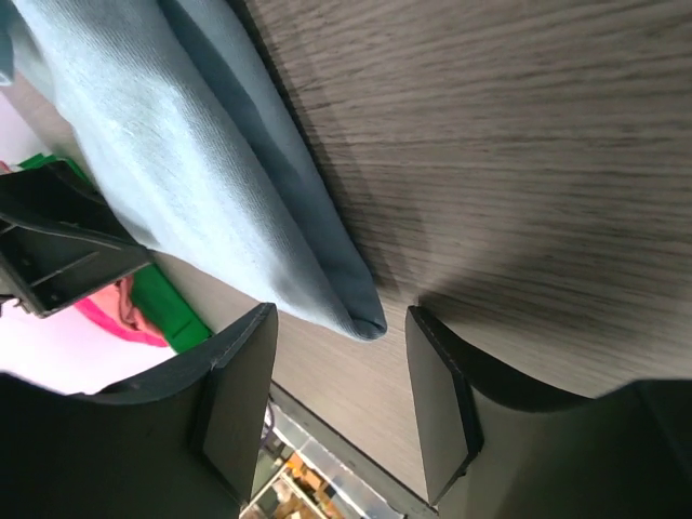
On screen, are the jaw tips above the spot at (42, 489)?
Yes

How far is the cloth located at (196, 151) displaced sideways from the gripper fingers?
Left 3.8 cm

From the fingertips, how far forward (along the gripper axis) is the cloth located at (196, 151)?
1.2 cm

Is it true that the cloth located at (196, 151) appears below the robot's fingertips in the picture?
No

